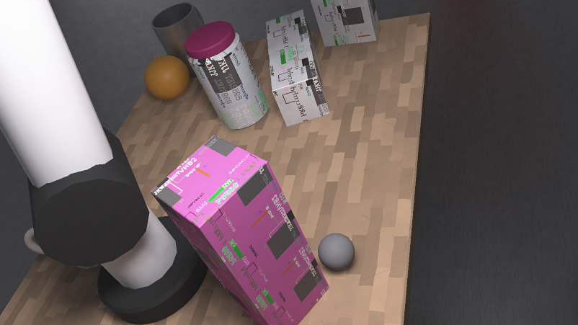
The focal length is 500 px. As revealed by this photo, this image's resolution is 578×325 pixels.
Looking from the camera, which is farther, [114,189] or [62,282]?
[62,282]

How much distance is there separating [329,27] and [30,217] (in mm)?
1676

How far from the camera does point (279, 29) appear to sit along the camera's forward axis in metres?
0.814

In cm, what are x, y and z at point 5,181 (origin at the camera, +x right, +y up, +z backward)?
(-129.7, -8.9, -224.6)

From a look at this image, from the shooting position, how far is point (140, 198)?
18.88 inches

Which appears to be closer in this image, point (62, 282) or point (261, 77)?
point (62, 282)

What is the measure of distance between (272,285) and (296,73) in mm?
346

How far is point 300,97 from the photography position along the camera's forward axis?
0.710 metres

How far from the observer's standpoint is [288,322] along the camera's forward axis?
19.70 inches

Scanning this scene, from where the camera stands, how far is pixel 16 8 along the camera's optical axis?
1.203 feet

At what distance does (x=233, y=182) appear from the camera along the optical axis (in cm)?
39.5

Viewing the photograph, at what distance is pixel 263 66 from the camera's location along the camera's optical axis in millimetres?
884

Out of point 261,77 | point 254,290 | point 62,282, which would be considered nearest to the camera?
point 254,290

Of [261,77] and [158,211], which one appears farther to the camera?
[261,77]

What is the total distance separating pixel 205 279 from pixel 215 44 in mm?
312

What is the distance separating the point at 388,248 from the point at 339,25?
1.394 ft

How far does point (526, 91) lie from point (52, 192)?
155.5 cm

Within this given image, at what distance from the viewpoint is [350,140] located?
68.2 centimetres

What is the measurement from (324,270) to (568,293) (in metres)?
0.863

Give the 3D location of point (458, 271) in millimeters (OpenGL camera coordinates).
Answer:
(427, -275, -1268)

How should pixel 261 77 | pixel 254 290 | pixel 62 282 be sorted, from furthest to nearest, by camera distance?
pixel 261 77, pixel 62 282, pixel 254 290

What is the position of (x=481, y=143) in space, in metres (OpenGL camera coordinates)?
(0.587, 0.057, -1.532)

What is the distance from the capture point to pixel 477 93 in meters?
1.690
